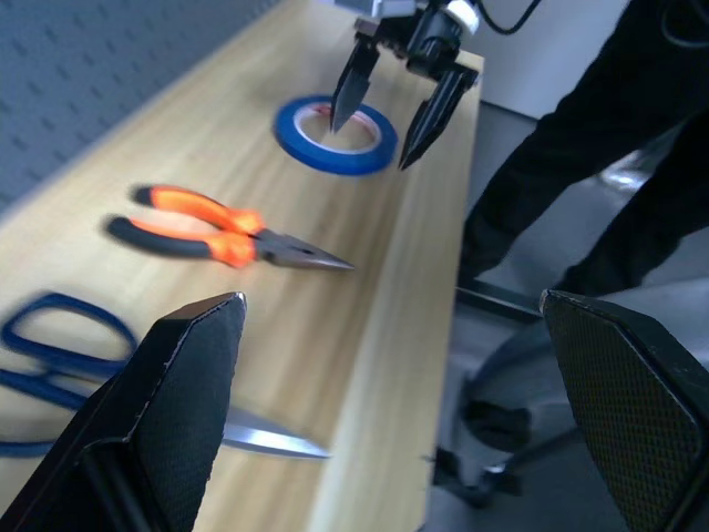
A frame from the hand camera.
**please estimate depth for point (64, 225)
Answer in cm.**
27.2

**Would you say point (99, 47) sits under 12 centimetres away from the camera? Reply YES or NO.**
NO.

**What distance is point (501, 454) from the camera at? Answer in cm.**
59.8

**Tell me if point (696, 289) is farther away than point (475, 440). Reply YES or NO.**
NO.

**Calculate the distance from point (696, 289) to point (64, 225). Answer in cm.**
47.0

